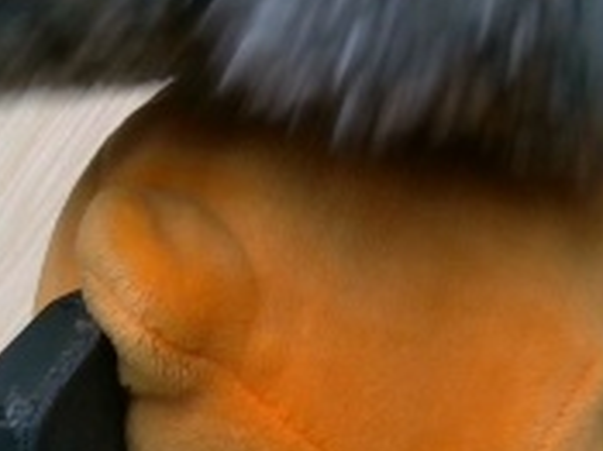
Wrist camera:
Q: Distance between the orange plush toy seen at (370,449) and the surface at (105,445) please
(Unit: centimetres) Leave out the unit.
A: 2.8
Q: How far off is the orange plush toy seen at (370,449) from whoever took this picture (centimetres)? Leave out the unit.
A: 7.7
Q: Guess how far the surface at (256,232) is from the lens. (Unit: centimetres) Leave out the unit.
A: 8.2
